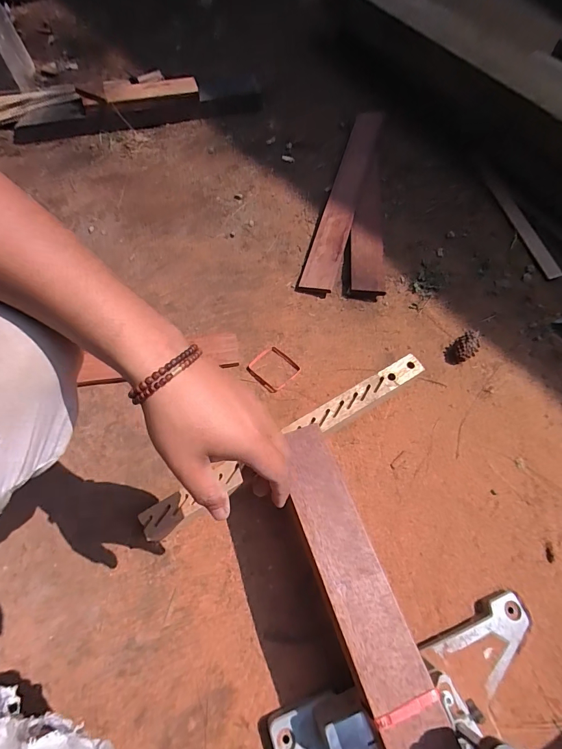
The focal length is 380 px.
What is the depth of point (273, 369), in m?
0.642
